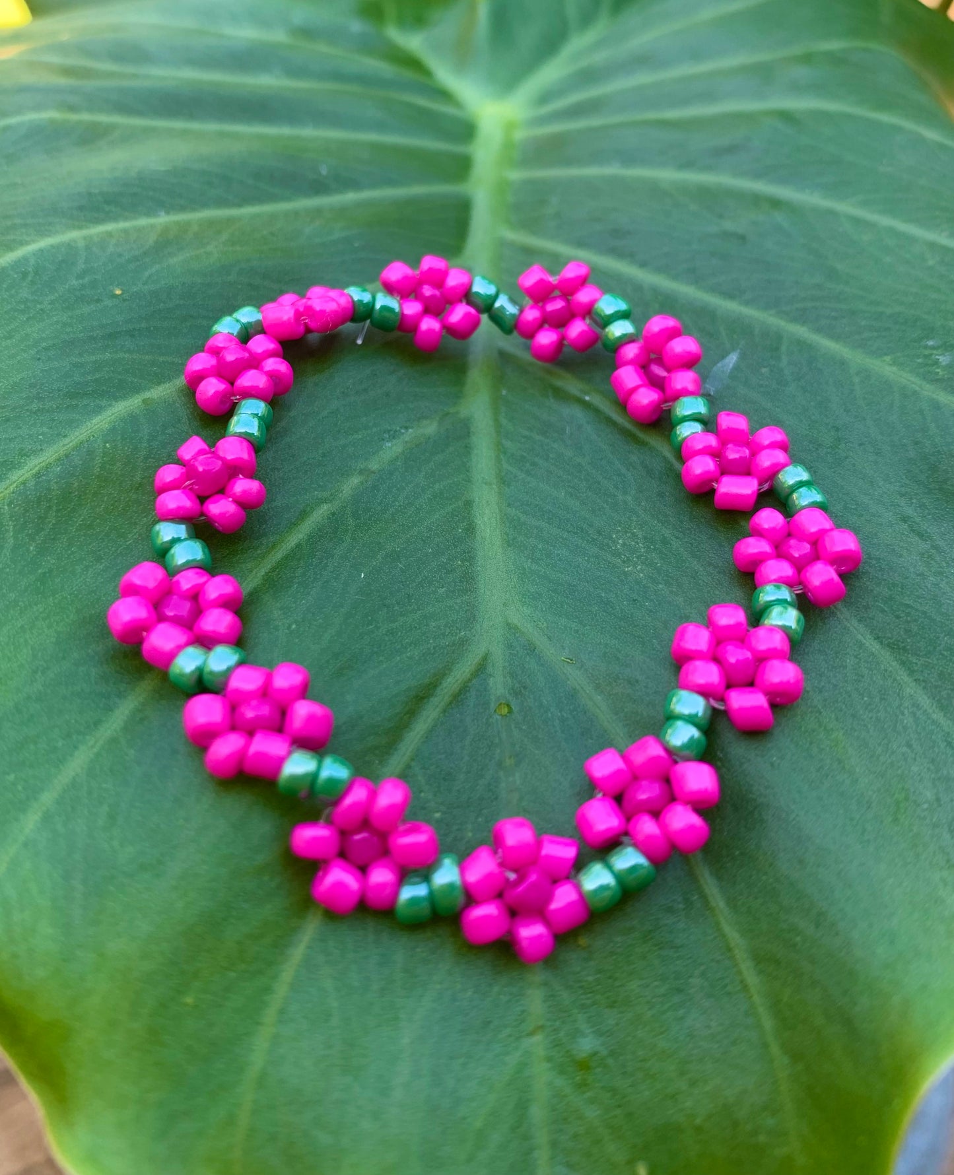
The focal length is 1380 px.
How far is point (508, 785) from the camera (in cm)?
10.6
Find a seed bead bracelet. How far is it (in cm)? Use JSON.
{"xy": [301, 726], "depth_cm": 10.5}
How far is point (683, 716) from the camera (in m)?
0.11
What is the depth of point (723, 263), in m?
0.13
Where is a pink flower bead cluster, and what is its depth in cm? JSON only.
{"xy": [647, 801], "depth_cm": 10.6}
